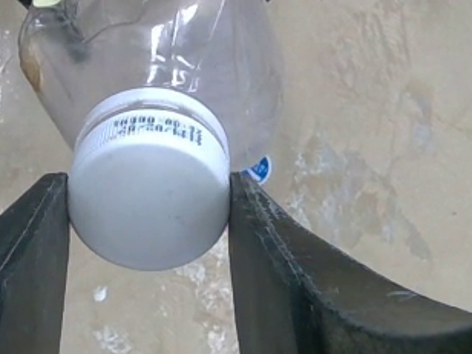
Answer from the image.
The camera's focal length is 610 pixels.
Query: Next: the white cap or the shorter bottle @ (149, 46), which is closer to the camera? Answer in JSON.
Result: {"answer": "white cap"}
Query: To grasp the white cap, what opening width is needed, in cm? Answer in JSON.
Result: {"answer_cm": 3.6}
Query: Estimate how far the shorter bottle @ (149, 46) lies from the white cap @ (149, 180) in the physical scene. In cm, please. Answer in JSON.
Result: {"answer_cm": 4.8}
